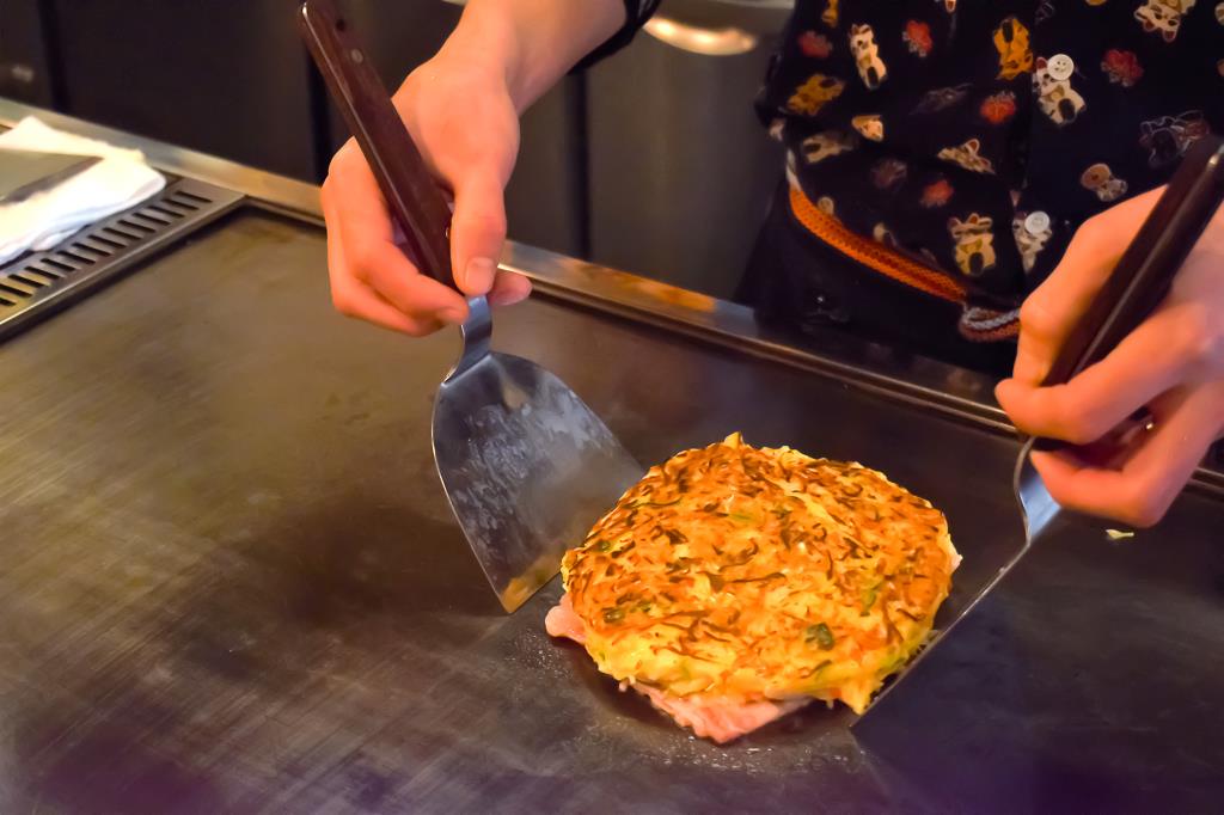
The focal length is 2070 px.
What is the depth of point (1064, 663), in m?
0.853
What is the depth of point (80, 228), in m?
1.162
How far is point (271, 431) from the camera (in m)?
1.002
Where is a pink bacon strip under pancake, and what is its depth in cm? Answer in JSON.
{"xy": [684, 708], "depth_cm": 84.0}
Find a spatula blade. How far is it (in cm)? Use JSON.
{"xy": [524, 470], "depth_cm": 92.1}
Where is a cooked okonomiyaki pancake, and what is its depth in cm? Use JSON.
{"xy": [758, 581], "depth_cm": 87.0}
